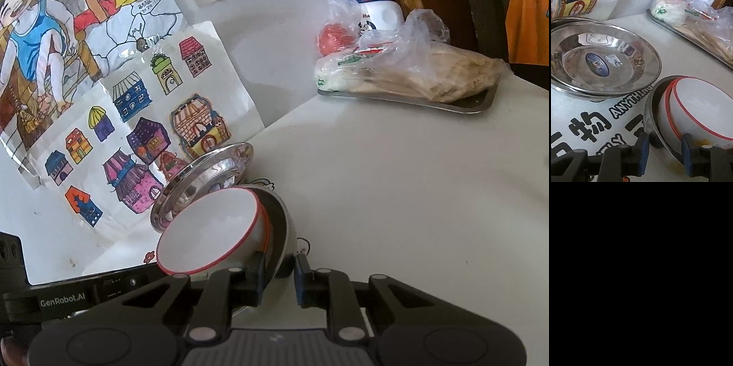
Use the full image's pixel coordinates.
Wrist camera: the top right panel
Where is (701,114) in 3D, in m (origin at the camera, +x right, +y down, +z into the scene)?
(0.050, 0.019, 0.165)

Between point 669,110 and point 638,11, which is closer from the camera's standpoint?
point 669,110

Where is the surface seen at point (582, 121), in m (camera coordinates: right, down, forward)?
(-0.061, 0.031, 0.203)

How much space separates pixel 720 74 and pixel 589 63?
0.903 feet

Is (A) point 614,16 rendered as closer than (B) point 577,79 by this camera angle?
No

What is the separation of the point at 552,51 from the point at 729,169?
0.761 feet

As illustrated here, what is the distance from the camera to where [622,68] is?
27.1 cm

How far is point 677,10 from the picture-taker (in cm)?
43.0

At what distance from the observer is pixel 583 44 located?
0.277 metres

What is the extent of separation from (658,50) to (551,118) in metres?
0.245

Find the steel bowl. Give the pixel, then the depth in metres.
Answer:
[651,119], 0.159 metres

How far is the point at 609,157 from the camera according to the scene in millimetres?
90

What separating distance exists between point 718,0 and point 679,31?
0.771 feet

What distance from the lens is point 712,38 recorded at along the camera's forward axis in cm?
44.4

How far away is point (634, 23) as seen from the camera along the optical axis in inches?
16.83

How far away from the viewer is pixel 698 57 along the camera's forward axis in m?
0.424

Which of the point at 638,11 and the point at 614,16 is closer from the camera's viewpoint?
the point at 614,16

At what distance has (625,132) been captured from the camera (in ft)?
0.704
